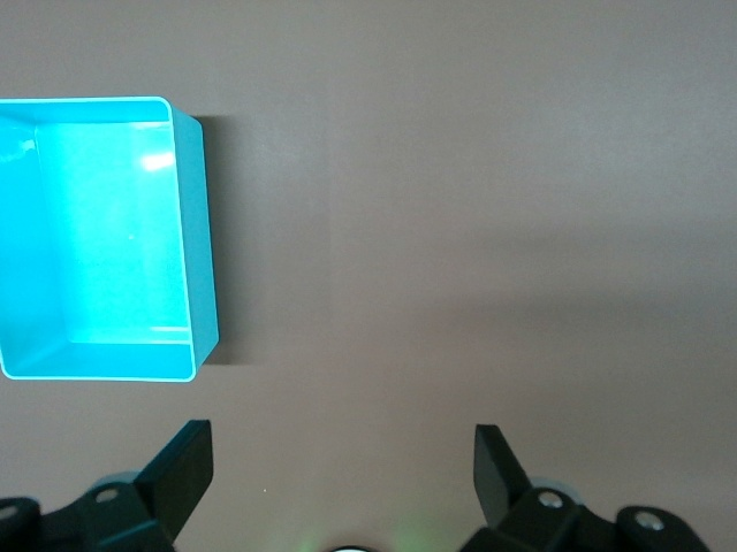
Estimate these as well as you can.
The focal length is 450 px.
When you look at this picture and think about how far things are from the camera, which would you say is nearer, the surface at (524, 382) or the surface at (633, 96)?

the surface at (633, 96)

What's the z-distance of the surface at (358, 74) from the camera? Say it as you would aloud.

fifty-four centimetres

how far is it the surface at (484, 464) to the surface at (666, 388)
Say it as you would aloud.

sixty-one centimetres

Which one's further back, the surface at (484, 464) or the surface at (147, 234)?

the surface at (147, 234)

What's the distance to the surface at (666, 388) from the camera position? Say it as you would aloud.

sixty-one centimetres

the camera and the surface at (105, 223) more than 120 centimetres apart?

no

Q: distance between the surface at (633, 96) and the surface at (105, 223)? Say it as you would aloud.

seventy centimetres

